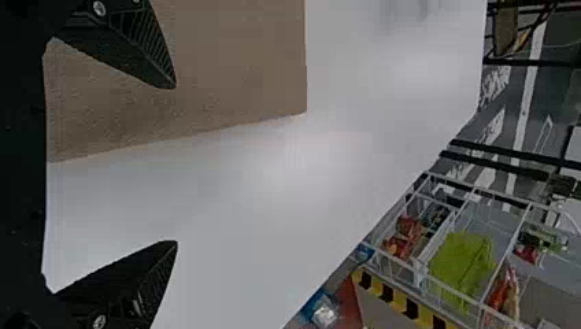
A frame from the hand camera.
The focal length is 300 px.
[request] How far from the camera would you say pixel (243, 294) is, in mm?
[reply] 452 mm
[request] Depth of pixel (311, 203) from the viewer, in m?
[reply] 0.510 m
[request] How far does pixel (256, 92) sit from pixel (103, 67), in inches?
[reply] 6.1 in
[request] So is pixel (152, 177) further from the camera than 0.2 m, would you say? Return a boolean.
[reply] true
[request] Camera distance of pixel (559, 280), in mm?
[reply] 1873 mm
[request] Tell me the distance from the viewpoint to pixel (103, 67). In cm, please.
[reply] 24.7 cm
